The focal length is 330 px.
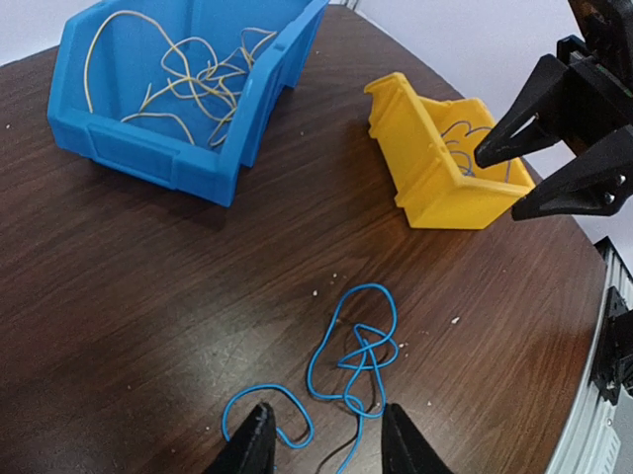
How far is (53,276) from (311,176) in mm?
220

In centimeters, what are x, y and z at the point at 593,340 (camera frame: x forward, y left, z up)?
(32.3, -34.8, -12.1)

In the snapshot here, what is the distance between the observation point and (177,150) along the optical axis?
7.36 inches

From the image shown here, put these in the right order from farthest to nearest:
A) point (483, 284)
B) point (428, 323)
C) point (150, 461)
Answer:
point (483, 284)
point (428, 323)
point (150, 461)

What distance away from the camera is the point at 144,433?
152 mm

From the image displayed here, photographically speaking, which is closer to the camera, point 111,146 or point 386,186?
point 111,146

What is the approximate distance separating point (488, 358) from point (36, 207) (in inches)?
15.32

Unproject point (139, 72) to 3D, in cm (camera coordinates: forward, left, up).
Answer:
(24.5, 17.0, 16.0)

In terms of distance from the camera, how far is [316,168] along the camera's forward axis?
11.57 inches

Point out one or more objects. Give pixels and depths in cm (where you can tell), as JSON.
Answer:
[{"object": "tangled blue cable", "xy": [361, 357]}, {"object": "yellow bin", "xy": [435, 193], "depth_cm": 25.5}, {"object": "blue bin", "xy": [168, 153], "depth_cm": 18.6}]

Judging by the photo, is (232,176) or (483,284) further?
(483,284)

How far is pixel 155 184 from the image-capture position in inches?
8.24

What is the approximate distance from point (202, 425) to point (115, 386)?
5.7 centimetres

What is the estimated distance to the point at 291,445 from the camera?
0.18 meters

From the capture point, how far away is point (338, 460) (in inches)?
7.12

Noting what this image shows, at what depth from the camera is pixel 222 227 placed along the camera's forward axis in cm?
23.4

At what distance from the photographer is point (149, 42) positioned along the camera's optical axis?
0.774ft

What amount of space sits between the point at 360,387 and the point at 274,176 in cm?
17.9
